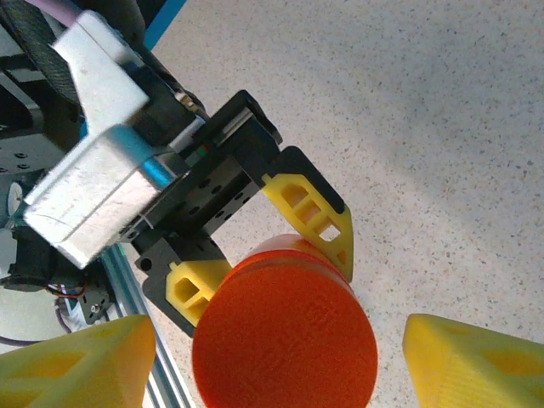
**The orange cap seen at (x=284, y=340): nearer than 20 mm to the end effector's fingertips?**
Yes

